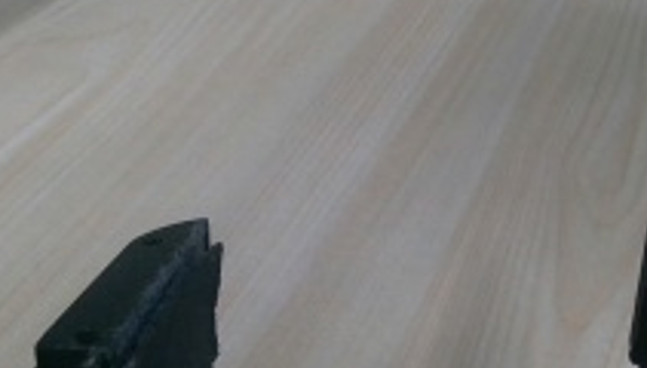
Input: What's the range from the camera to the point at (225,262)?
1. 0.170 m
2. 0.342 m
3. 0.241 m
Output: 1. 0.170 m
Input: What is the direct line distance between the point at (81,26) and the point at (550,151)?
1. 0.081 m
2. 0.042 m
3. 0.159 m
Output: 3. 0.159 m
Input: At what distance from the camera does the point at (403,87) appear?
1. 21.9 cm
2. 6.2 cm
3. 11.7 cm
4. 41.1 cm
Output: 1. 21.9 cm
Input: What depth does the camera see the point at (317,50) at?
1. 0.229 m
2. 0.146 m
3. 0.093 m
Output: 1. 0.229 m
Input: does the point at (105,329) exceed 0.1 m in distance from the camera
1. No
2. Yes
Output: 1. No
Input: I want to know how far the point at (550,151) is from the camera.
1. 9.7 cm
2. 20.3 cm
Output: 2. 20.3 cm
